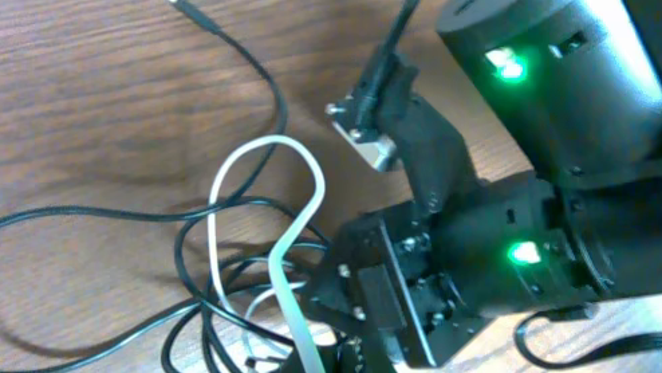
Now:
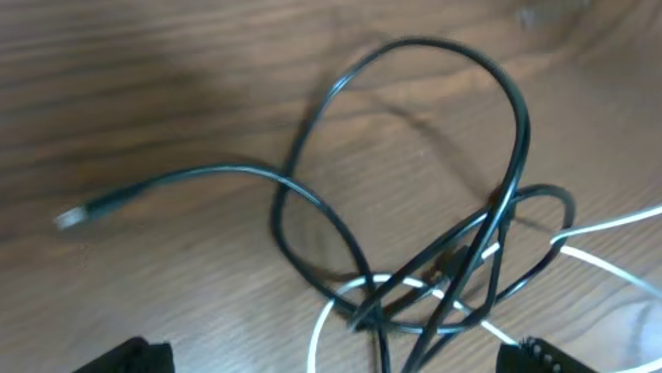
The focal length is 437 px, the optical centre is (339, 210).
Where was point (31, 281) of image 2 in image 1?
[103, 179]
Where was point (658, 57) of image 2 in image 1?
hidden
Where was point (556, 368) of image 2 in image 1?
on the gripper
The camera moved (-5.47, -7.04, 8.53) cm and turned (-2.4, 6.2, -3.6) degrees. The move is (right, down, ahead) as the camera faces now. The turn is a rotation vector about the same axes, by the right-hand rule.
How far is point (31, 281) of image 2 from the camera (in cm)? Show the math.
Same point in image 1: (103, 179)
Lens distortion: small
Without the rotation = (103, 179) rotated by (2.4, -6.2, 3.6) degrees = (40, 140)
Disparity in y = 140 − 281 = -141 px
Pixels from centre = 140 − 210 = -70 px
Depth = (focal length × move down − pixels from centre × move ahead) ÷ disparity = (437 × (-7.04) − (-70) × 8.53) ÷ (-141) = (-3076.48 − (-597.1)) ÷ (-141) = -2479.38 ÷ (-141) = 17.6 cm
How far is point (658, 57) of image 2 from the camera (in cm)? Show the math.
Same point in image 1: hidden, so can't triangulate
Depth by eye ≈ 36.5 cm
